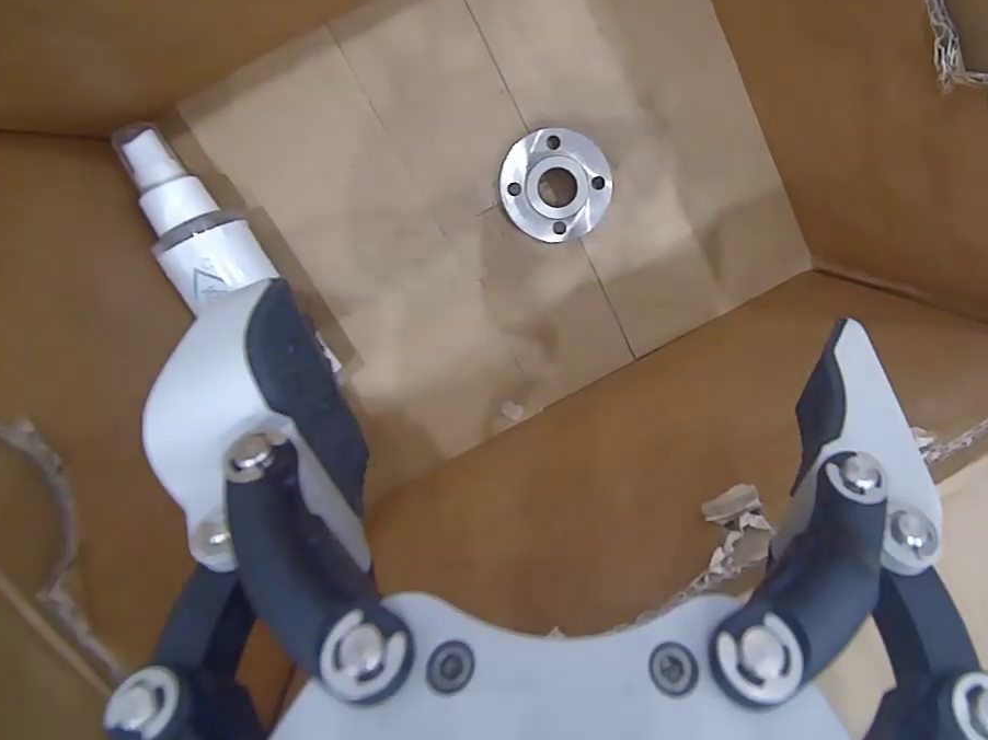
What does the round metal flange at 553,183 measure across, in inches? About 2.2 in.
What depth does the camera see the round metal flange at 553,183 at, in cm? The depth is 25.5 cm.
